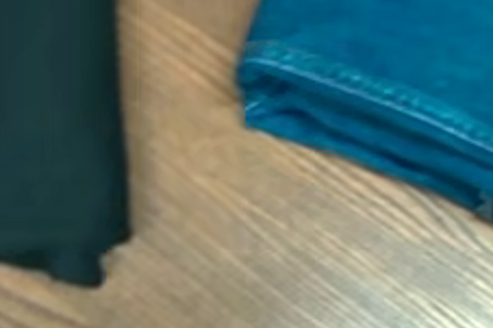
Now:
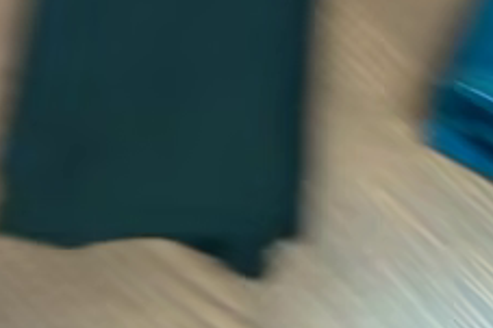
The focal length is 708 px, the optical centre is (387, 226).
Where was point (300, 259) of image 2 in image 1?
[140, 259]
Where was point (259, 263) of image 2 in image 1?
[100, 271]
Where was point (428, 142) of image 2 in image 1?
[252, 123]
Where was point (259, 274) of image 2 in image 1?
[100, 282]
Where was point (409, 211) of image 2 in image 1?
[242, 194]
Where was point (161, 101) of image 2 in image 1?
out of view
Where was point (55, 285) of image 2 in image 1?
out of view
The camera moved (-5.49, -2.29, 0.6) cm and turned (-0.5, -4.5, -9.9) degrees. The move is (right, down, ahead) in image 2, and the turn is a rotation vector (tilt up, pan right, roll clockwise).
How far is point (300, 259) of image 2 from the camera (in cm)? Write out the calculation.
Same point in image 1: (140, 259)
Lens distortion: small
Without the rotation = (140, 259) rotated by (0.5, 4.5, 9.9) degrees = (199, 215)
Shift in x = 199 - 300 = -101 px
Pixels from centre = 199 - 387 = -188 px
Depth = (focal length * move right - pixels from centre * move ahead) / shift = (708 * (-5.49) - (-188) * 0.6) / (-101) = (-3886.92 - (-112.8)) / (-101) = -3774.12 / (-101) = 37.4 cm
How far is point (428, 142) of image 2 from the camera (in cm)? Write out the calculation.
Same point in image 1: (252, 123)
Lens distortion: small
Without the rotation = (252, 123) rotated by (0.5, 4.5, 9.9) degrees = (328, 101)
Shift in x = 328 - 428 = -100 px
Pixels from centre = 328 - 387 = -59 px
Depth = (focal length * move right - pixels from centre * move ahead) / shift = (708 * (-5.49) - (-59) * 0.6) / (-100) = (-3886.92 - (-35.4)) / (-100) = -3851.52 / (-100) = 38.5 cm
